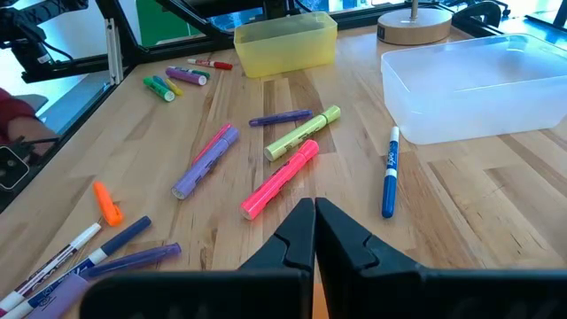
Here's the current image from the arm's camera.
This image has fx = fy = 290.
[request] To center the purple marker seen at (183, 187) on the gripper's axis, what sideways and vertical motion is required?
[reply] Left 124mm; down 80mm.
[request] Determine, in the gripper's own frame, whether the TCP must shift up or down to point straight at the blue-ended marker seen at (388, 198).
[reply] Down.
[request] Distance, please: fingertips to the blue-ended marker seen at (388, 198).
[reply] About 170mm.
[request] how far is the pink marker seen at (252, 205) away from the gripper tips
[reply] About 170mm.
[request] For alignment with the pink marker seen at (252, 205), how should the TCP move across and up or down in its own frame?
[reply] Left 46mm; down 81mm.
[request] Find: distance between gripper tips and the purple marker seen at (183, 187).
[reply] About 231mm.
